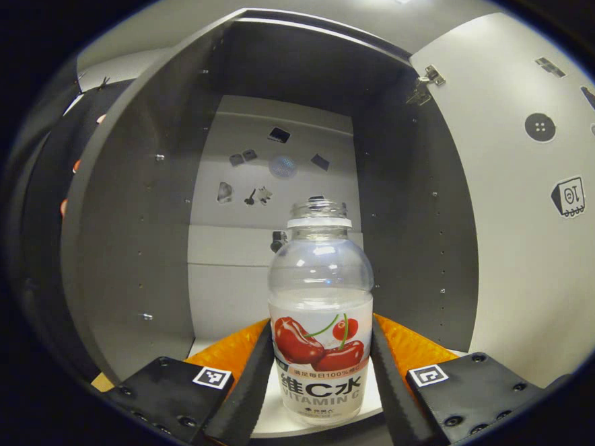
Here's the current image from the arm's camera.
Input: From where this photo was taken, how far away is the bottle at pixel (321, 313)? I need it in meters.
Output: 0.095 meters
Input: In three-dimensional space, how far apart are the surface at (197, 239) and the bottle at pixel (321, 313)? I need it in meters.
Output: 0.329 meters
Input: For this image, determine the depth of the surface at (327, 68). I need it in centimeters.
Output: 32.7 centimeters
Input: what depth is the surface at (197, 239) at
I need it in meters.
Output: 0.361 meters
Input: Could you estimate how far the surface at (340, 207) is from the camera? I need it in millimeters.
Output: 125 millimeters
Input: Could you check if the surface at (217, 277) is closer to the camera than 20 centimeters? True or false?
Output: False
